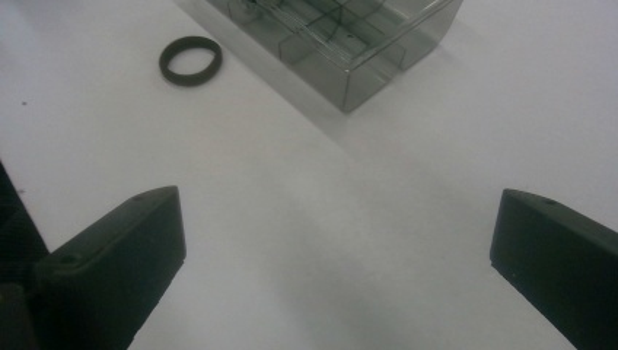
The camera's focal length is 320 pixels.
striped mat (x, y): No striped mat visible
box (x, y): (343, 44)
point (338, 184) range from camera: 194 millimetres
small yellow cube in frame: 0
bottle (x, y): Not visible
